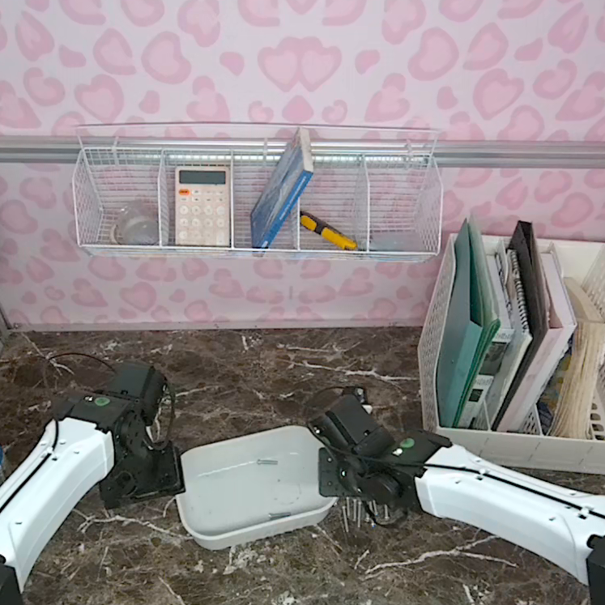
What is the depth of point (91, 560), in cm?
92.0
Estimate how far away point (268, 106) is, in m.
0.942
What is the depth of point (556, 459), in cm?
98.5
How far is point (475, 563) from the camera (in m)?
0.916
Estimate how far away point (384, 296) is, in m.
1.231
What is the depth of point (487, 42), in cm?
87.3
